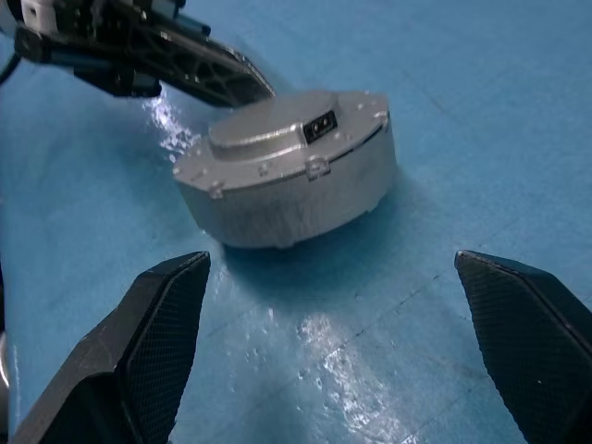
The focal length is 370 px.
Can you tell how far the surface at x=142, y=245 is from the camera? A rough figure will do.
~19 centimeters
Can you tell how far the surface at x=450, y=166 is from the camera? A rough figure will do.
~18 centimeters
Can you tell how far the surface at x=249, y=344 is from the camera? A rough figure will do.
~15 centimeters
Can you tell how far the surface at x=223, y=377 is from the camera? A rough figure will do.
~15 centimeters
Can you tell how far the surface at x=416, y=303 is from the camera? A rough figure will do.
~15 centimeters
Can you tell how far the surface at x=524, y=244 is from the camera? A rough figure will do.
~15 centimeters
